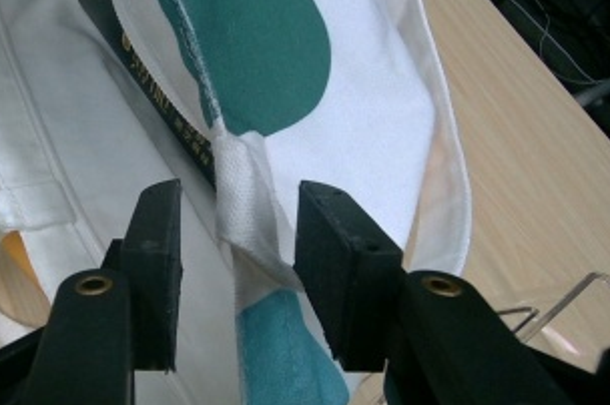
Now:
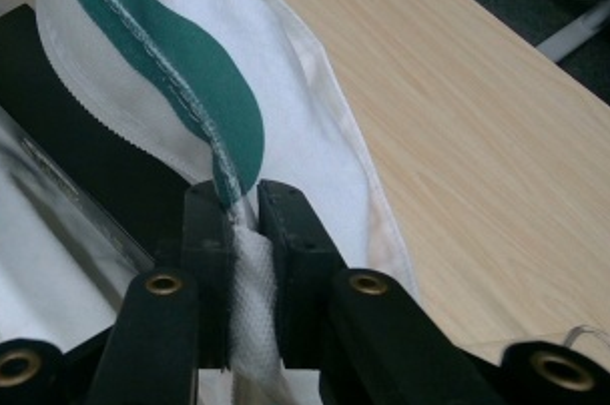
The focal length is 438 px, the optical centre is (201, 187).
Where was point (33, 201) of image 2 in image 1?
[117, 93]
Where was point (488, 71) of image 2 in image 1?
[517, 88]
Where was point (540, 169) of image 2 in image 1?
[547, 180]
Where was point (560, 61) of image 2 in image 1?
hidden
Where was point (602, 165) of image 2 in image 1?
[599, 189]
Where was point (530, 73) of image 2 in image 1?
[552, 99]
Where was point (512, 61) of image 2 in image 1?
[538, 85]
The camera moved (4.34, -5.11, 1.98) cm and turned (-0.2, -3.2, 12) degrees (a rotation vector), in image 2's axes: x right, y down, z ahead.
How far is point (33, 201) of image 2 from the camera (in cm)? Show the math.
Match in image 1: (117, 93)
Lens distortion: small
Corrected for the turn = (117, 93) rotated by (0.2, 3.2, -12) degrees = (124, 109)
Disparity in y = 109 - 201 = -92 px
Pixels from centre = 109 - 187 = -78 px
Depth = (focal length × move down - pixels from centre × move ahead) / disparity = (438 × (-5.11) - (-78) × 1.98) / (-92) = (-2238.18 - (-154.44)) / (-92) = -2083.74 / (-92) = 22.6 cm
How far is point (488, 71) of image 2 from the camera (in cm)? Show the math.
Match in image 1: (517, 88)
Lens distortion: small
Corrected for the turn = (517, 88) rotated by (0.2, 3.2, -12) degrees = (527, 13)
Disparity in y = 13 - 71 = -58 px
Pixels from centre = 13 - 187 = -174 px
Depth = (focal length × move down - pixels from centre × move ahead) / disparity = (438 × (-5.11) - (-174) × 1.98) / (-58) = (-2238.18 - (-344.52)) / (-58) = -1893.66 / (-58) = 32.6 cm
